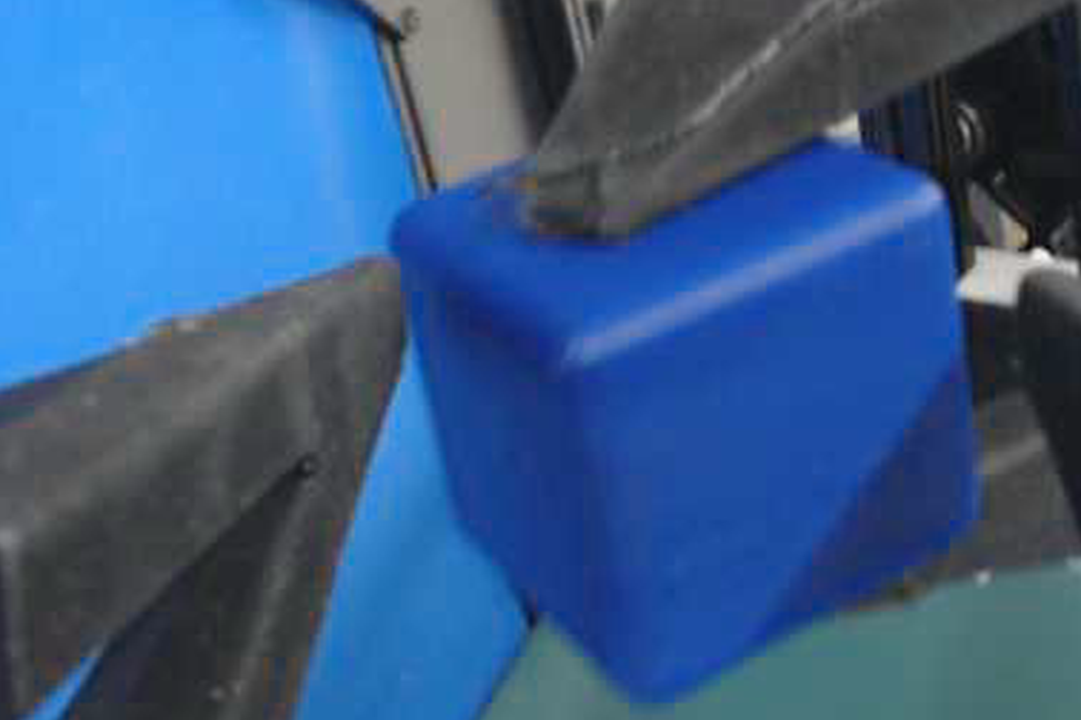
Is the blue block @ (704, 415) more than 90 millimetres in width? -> No
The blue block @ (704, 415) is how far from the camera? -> 156 millimetres
